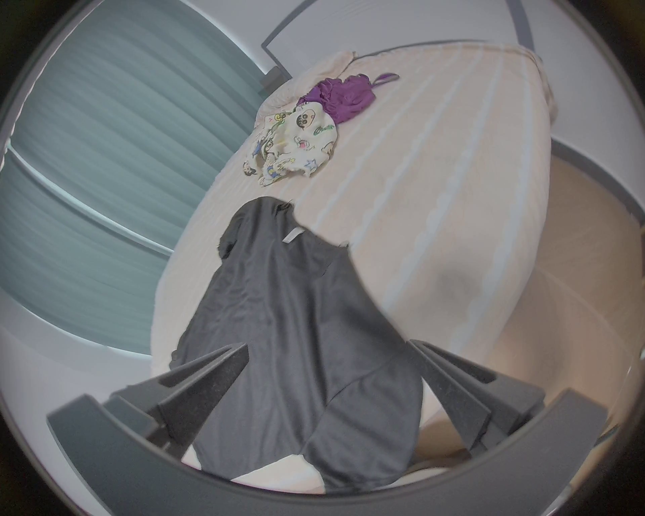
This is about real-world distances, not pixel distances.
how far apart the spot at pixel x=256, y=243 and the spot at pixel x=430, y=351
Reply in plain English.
32.7 centimetres or so.
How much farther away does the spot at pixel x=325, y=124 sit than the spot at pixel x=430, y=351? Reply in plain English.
The spot at pixel x=325, y=124 sits 27.4 centimetres further back.
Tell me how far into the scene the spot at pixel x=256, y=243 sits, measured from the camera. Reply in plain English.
Depth: 33.2 centimetres.
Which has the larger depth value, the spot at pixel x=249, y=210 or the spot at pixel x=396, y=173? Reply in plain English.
The farther one is the spot at pixel x=249, y=210.
